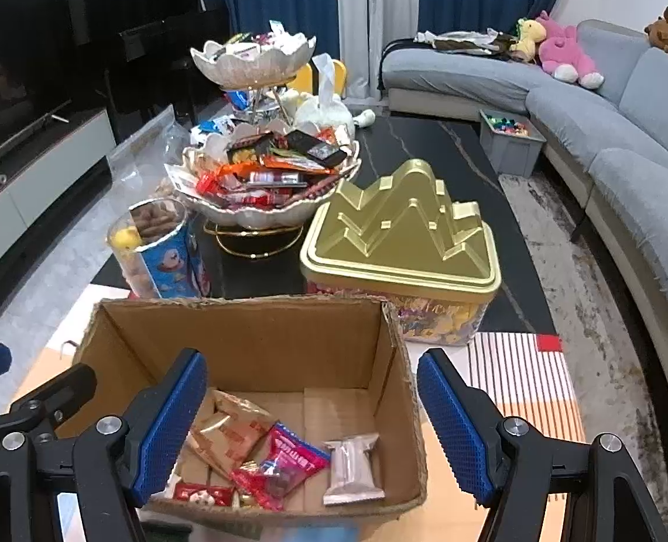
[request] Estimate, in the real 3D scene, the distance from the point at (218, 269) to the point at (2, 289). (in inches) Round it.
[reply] about 46 inches
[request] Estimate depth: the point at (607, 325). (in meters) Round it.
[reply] about 0.87 meters
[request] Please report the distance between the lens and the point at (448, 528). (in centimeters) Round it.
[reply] about 25 centimeters
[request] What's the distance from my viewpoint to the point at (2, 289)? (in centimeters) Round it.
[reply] about 93 centimeters
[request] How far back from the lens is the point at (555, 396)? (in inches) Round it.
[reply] about 14 inches
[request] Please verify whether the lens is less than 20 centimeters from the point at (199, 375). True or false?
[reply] true
